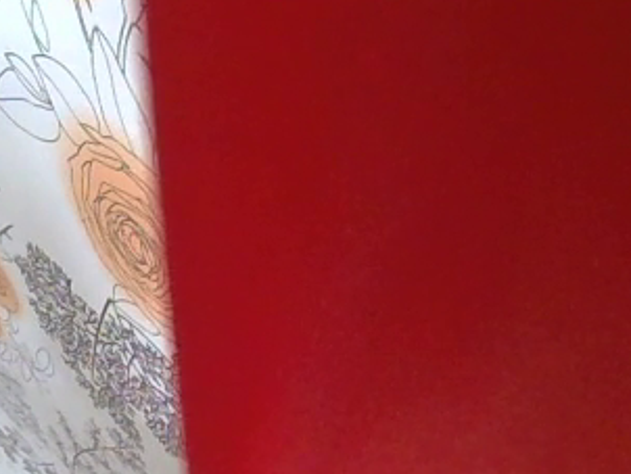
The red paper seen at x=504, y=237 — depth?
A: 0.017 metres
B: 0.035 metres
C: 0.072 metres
C

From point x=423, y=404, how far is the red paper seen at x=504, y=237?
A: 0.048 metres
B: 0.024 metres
B

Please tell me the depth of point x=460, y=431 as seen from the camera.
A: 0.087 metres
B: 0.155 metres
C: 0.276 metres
A

